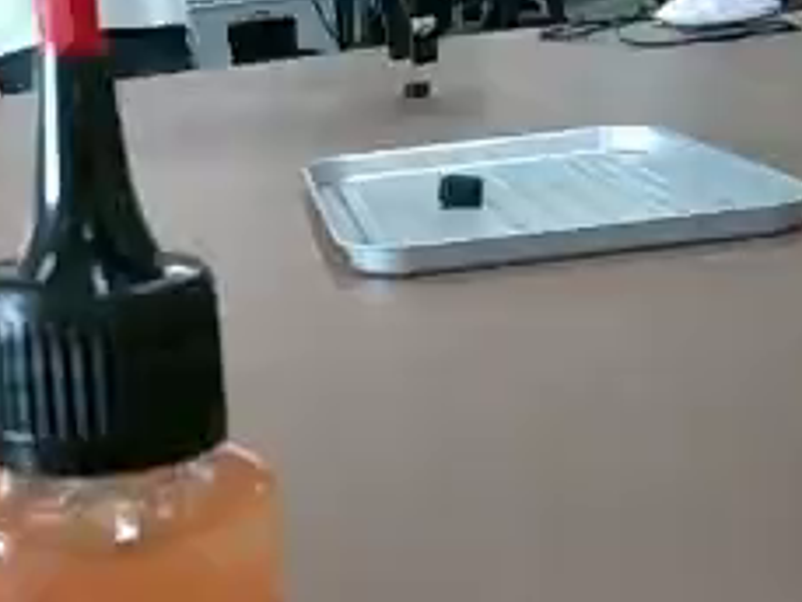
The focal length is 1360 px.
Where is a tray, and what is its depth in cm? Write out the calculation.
Location: (621, 183)
Opposite edges: (325, 220), (770, 171)
Apparent size = sqrt((770 - 325)^2 + (220 - 171)^2) = 448 px
True size: about 20.0 cm
Distance from the camera = focal length * true size / apparent size = 1360 * 20.0 / 448 = 60.7 cm
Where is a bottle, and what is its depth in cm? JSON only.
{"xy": [106, 540], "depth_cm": 11.2}
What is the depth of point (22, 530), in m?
0.112
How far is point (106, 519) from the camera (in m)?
0.113
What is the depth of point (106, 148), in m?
0.111
